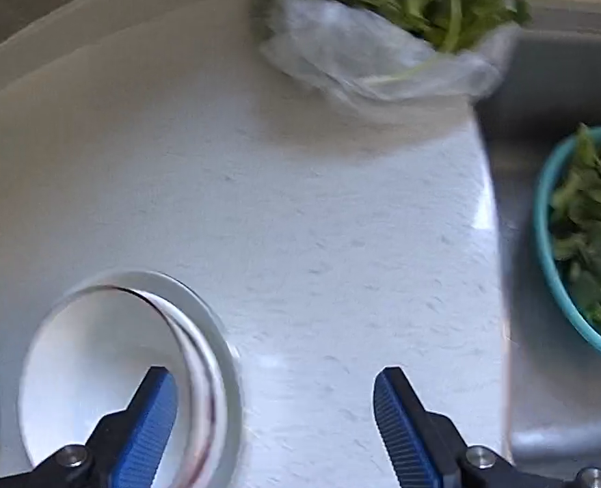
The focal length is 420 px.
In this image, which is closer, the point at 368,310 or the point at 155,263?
the point at 368,310

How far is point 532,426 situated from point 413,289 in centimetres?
30.0

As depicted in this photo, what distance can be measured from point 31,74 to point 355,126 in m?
0.441

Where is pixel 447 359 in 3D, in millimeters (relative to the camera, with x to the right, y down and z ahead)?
(82, 62, 212)

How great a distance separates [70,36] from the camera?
39.4 cm

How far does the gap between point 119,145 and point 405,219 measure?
247 mm

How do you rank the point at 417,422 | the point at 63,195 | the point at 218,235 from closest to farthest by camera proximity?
the point at 417,422
the point at 218,235
the point at 63,195

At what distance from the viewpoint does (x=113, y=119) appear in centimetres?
34.6

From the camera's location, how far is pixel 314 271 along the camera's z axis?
249mm

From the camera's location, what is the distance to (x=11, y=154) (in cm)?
38.3

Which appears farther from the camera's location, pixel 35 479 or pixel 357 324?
pixel 357 324

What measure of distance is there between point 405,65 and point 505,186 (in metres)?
0.318

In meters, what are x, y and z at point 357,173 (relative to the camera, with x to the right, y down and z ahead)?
(0.037, -0.046, 0.264)

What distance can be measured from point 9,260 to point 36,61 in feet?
0.903

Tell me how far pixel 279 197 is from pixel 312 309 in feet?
0.258

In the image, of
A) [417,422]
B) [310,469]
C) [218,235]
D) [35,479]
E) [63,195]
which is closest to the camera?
[35,479]

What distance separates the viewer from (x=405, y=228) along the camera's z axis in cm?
24.3

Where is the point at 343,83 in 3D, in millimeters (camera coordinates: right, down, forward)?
(28, -101, 247)

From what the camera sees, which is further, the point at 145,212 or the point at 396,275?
the point at 145,212

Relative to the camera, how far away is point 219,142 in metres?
0.301

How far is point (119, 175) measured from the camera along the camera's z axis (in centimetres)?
31.9

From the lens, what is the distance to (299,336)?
23.7cm

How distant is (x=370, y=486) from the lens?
0.197 m
